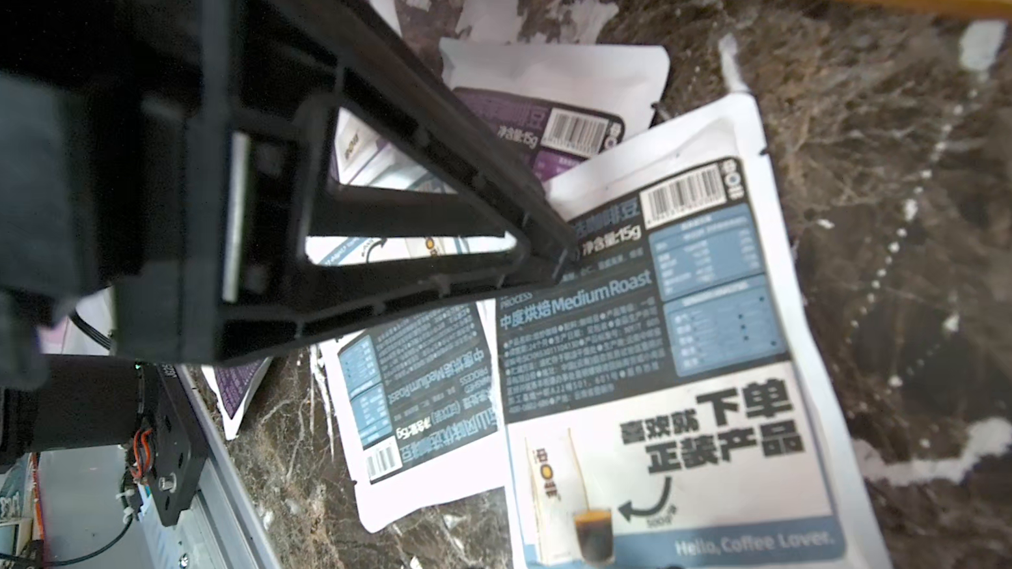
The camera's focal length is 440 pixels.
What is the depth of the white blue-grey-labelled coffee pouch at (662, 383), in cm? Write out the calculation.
Physical span ≈ 9.4 cm
Edges: (499, 432), (813, 339)
Apparent span = √((813 − 499)² + (432 − 339)²) = 327 px
Distance from the camera = focal length × physical span ÷ apparent span = 440 × 9.4 ÷ 327 = 12.6 cm
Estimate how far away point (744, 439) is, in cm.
11.1
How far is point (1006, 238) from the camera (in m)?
0.091
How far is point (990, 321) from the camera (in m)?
0.092
